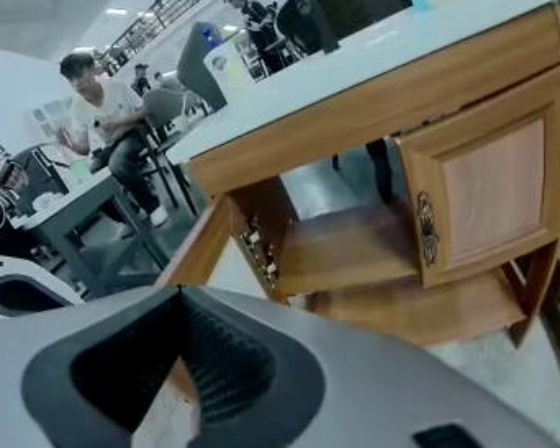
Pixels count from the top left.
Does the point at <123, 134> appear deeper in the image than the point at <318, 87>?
yes
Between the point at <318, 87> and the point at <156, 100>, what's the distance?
1.533 meters
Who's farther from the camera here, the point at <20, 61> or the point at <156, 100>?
the point at <20, 61>
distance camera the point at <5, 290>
0.121 meters
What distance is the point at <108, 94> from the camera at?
1.177 meters
